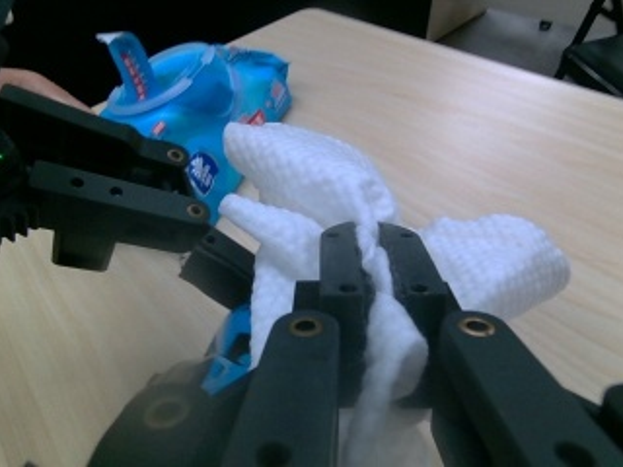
**Question:** Which is at less depth: the spot at column 567, row 152 or the spot at column 514, row 22? Reply in plain English.
**Answer:** Going with the spot at column 567, row 152.

**Question:** Find the depth of the white wipe @ column 491, row 259. Reply in plain English.
**Answer:** Around 9.7 cm.

**Question:** What's the straight distance from the white wipe @ column 491, row 259 over to the spot at column 115, row 314? Reply in plain English.
**Answer:** About 26.2 cm, straight-line.

**Question:** how far away is the spot at column 608, row 213 from the camera in this shot
Reply in plain English.
**Answer:** It's roughly 28.2 cm from the lens.

**Question:** Camera-wise, the spot at column 267, row 251 or the spot at column 115, row 314, which is closer? Reply in plain English.
**Answer:** The spot at column 267, row 251.

**Question:** camera to the spot at column 481, row 329 distance pls
Reply in plain English.
**Answer:** 6.8 cm, roughly.

**Question:** Distance of the spot at column 314, row 296 from the lens? Reply in plain English.
**Answer:** That's 8.3 cm.

